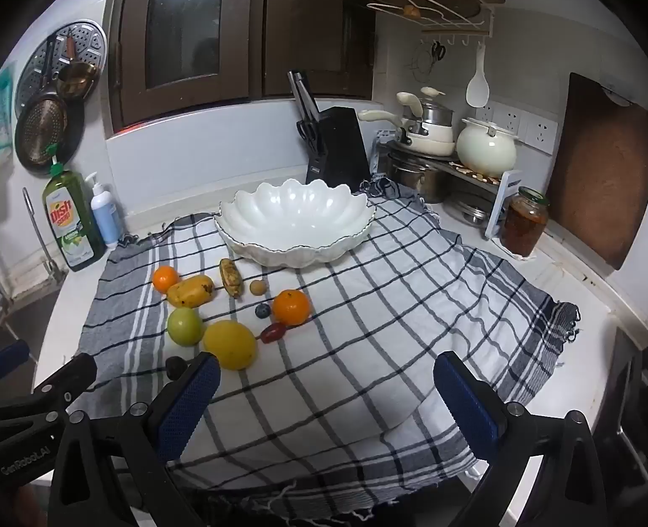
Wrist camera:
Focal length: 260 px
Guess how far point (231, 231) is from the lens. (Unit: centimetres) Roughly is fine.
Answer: Approximately 45 cm.
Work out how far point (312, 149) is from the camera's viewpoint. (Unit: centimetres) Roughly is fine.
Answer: Estimated at 61 cm.
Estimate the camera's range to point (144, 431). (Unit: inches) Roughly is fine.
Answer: It's 2 in away.
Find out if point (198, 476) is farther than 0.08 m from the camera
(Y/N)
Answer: Y
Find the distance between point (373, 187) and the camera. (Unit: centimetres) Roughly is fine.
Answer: 66 cm, roughly.
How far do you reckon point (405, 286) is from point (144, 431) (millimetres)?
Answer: It's about 382 mm.
